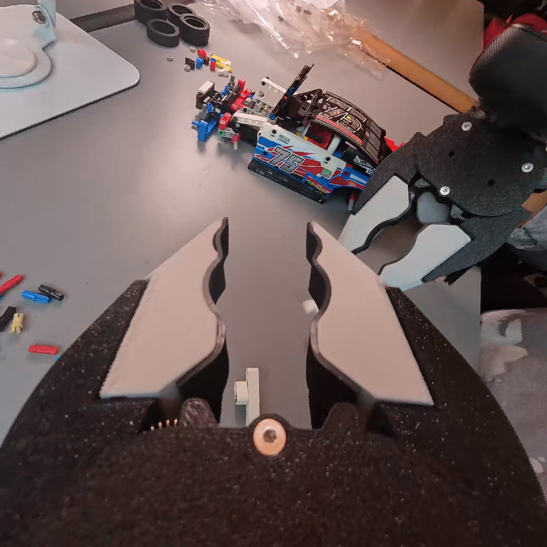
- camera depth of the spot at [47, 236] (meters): 0.21
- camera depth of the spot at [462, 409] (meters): 0.06
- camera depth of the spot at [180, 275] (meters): 0.10
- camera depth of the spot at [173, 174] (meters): 0.28
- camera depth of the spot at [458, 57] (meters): 0.69
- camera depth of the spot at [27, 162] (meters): 0.23
